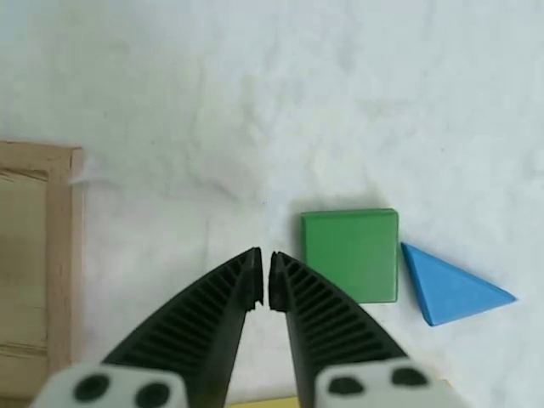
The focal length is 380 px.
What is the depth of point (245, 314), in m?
0.119
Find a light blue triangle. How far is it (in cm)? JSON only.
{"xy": [450, 285], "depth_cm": 14.8}
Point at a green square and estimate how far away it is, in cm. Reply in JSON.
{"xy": [350, 256], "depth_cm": 14.3}
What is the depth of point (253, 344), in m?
0.161
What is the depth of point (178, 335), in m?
0.089
